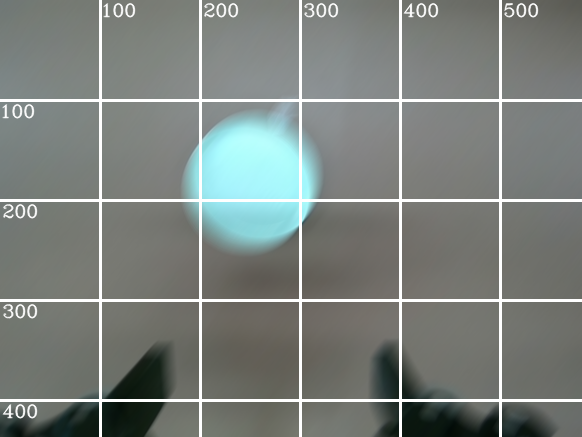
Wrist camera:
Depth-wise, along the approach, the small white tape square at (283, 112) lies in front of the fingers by 358 millimeters.
